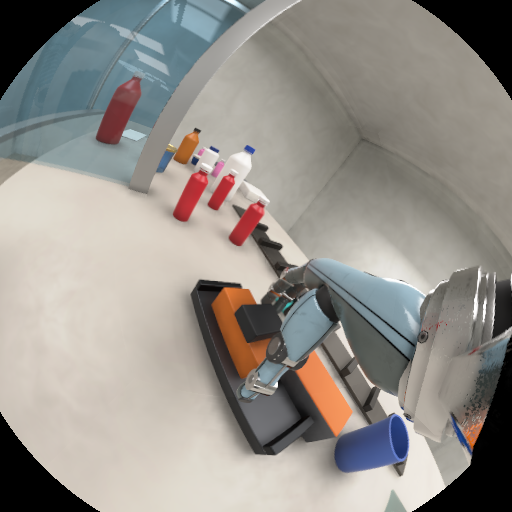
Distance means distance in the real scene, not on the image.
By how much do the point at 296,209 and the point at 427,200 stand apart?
270.4cm

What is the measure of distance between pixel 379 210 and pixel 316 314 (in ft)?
11.398

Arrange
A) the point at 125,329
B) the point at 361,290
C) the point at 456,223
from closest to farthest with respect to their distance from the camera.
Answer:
1. the point at 361,290
2. the point at 125,329
3. the point at 456,223

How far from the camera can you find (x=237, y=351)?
0.555 feet

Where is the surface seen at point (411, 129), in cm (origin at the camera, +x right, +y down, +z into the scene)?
(225.0, -183.0, 144.1)

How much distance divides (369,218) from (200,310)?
135.15 inches

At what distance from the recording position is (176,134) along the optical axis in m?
1.814

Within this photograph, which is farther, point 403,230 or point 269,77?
point 403,230

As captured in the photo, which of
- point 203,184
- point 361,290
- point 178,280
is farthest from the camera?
point 203,184

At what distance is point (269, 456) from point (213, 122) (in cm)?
274.5

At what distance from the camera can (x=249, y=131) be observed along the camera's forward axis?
7.188 ft

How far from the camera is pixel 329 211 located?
343.2cm

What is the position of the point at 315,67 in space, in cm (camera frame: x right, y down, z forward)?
(93.1, -294.8, 159.6)

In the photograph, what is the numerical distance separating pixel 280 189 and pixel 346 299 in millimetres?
3401

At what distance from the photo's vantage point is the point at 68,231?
156 mm

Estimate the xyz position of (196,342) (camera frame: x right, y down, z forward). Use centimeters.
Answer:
(-7.0, 10.2, 18.8)

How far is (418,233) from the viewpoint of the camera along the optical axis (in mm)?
2090

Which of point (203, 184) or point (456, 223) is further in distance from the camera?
point (456, 223)

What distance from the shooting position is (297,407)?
160mm

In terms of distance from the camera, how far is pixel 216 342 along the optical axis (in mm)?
180

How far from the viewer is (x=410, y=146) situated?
1.799 m

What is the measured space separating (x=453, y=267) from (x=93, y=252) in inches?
139.12

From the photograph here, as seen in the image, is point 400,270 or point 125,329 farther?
point 400,270
